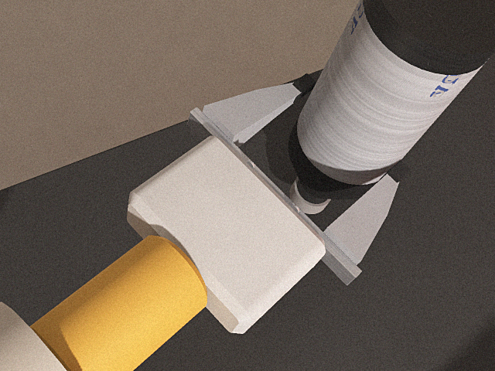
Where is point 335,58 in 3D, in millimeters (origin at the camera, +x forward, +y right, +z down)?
(330, 47, -68)

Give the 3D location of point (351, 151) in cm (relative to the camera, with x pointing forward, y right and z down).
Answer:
(35.1, 5.9, -1.9)

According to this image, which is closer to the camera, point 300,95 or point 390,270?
point 300,95

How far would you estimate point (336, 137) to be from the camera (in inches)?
13.76

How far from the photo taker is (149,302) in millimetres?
274

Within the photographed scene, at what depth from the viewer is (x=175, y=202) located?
1.007 ft

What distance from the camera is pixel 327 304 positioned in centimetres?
47.0

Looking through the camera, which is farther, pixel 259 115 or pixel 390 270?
pixel 390 270

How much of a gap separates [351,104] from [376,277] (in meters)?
0.192

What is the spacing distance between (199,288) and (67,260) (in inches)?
9.23

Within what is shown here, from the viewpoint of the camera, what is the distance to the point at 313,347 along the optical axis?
462 millimetres

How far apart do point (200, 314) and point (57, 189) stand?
0.157 m

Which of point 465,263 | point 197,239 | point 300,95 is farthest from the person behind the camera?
point 465,263

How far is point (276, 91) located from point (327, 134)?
4.2 centimetres

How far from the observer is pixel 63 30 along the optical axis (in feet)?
4.615

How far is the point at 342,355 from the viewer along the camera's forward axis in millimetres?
459

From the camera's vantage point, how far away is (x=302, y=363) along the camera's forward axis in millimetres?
459
